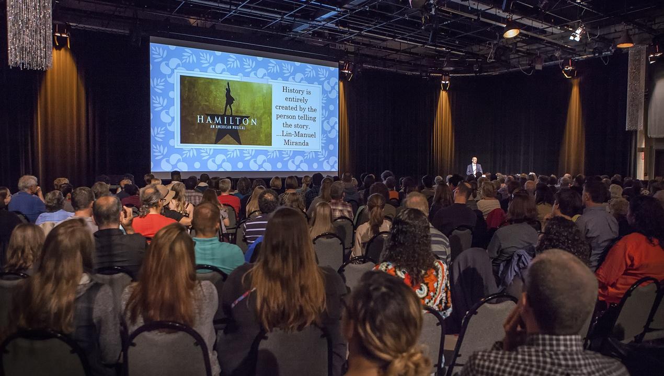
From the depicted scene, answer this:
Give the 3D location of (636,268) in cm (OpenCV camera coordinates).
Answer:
(222, 59, 336)

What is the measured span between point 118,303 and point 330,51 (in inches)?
450

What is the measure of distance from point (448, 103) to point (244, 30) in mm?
8742

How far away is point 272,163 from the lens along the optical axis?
481 inches

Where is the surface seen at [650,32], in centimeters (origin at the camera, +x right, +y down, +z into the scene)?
(876, -429, 1264)

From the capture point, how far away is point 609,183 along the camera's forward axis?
880 centimetres

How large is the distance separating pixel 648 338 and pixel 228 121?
9916 mm

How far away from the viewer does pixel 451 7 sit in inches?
474

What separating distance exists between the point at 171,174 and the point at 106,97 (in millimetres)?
3072

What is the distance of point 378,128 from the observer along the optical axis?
16734 mm

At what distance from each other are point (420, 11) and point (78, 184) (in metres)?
9.16

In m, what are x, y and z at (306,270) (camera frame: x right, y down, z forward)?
(-0.12, 0.40, 2.21)

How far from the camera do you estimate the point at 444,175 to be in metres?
18.4

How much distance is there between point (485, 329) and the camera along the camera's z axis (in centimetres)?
247

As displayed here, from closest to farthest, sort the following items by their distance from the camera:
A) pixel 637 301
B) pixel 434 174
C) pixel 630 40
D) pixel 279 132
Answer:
pixel 637 301, pixel 630 40, pixel 279 132, pixel 434 174

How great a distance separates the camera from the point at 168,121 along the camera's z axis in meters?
10.8

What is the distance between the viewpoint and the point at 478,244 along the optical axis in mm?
5309

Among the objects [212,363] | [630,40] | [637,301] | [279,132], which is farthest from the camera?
[279,132]

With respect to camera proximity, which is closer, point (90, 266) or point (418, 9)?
point (90, 266)

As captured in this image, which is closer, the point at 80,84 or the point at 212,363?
the point at 212,363

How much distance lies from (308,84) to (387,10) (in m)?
2.89

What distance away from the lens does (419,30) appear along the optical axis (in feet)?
42.5

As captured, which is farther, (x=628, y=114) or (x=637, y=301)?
(x=628, y=114)
